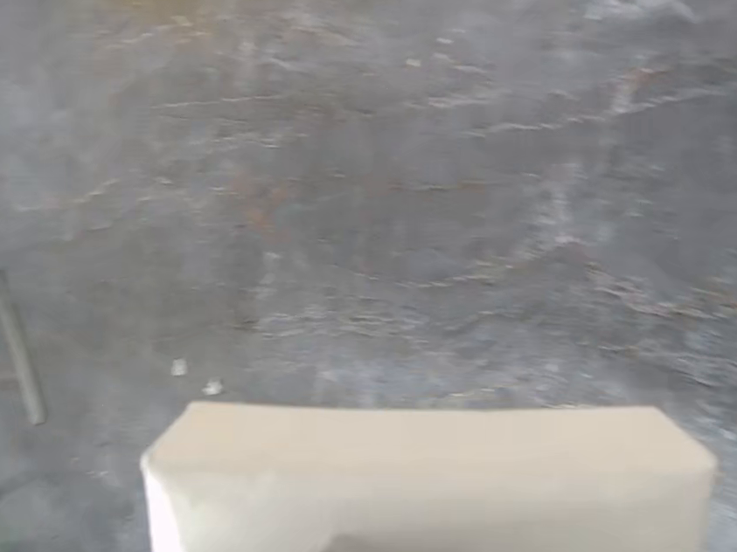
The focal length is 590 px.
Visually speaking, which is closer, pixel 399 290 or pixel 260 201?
pixel 399 290

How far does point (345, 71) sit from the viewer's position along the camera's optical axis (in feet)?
0.879

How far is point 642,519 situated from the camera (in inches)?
2.78

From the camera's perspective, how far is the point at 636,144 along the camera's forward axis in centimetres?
18.9

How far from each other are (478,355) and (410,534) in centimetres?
14.9

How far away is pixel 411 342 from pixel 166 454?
6.43 inches

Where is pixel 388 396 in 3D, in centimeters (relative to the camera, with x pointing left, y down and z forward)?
(-0.9, 4.6, 24.2)

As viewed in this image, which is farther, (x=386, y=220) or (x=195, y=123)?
(x=195, y=123)

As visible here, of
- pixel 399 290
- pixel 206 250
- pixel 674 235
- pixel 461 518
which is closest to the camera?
pixel 461 518

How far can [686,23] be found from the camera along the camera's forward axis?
0.183 meters

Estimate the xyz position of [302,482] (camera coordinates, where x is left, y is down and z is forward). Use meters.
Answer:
(0.008, 0.025, 0.075)

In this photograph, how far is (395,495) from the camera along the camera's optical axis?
74 millimetres

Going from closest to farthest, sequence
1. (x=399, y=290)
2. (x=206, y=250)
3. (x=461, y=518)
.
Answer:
(x=461, y=518), (x=399, y=290), (x=206, y=250)

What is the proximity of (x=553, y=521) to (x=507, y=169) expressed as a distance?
0.161 m

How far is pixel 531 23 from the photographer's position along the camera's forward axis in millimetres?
215

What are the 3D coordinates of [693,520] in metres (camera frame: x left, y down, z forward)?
(-0.041, 0.029, 0.071)

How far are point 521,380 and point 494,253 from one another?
4.4 cm

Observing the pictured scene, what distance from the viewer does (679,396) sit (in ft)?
0.575

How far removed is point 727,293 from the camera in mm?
170

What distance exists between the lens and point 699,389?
17.2 centimetres

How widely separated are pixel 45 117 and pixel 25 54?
2.32 inches

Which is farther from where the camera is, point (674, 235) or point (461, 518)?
point (674, 235)

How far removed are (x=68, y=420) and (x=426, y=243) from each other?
0.938ft
